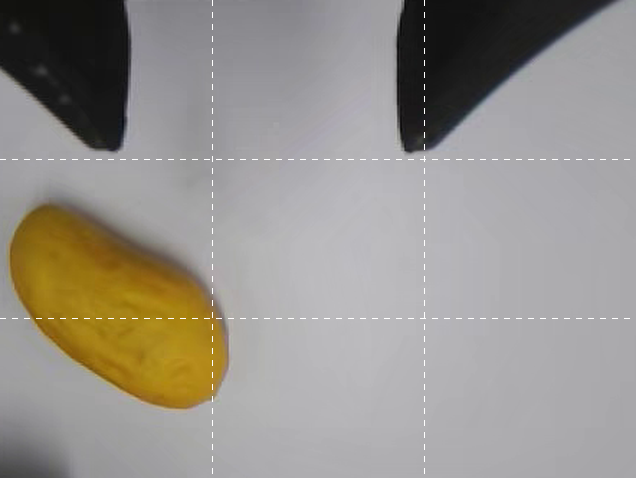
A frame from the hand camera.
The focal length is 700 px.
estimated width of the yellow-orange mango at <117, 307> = 2.5 in
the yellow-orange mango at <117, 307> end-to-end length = 4.7 in
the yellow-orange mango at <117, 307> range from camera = 13.0 in
